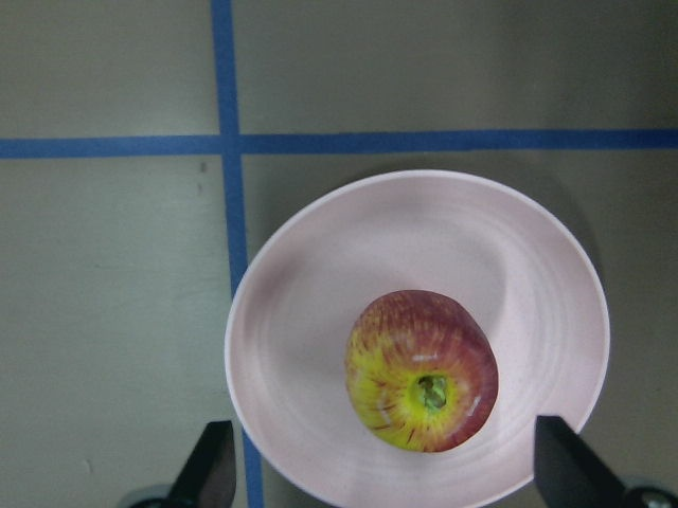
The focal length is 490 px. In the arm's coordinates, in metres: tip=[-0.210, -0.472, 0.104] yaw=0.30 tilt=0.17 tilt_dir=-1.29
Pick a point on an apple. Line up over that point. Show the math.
Apple: at (422, 375)
Where the gripper would land: (371, 355)
Error right in the image ~ 0.022 m
Error up in the image ~ -0.007 m
Image right, in the arm's axes = (cos(yaw), sin(yaw)) = (cos(0.30), sin(0.30)) = (0.955, 0.296)
Image up, in the arm's axes = (-sin(yaw), cos(yaw)) = (-0.296, 0.955)
Move = error right * image right + error up * image up = 0.022 * (0.955, 0.296) + (-0.007) * (-0.296, 0.955) = (0.023, 0.000) m
Target = tip + move = (-0.210, -0.472) + (0.023, 0.000) = (-0.187, -0.472) m
Distance to move = sqrt(0.023**2 + 0.000**2) = 0.023 m
Already lined up (within 0.02 m)? 0.023 >= 0.02, so no
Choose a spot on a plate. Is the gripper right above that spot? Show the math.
Plate: at (458, 235)
Where the gripper would land: (371, 355)
Error right in the image ~ 0.049 m
Error up in the image ~ 0.038 m
Image right, in the arm's axes = (cos(yaw), sin(yaw)) = (cos(0.30), sin(0.30)) = (0.955, 0.296)
Image up, in the arm's axes = (-sin(yaw), cos(yaw)) = (-0.296, 0.955)
Move = error right * image right + error up * image up = 0.049 * (0.955, 0.296) + 0.038 * (-0.296, 0.955) = (0.036, 0.051) m
Target = tip + move = (-0.210, -0.472) + (0.036, 0.051) = (-0.174, -0.421) m
Distance to move = sqrt(0.036**2 + 0.051**2) = 0.062 m
Lined up (within 0.02 m)? 0.062 >= 0.02, so no
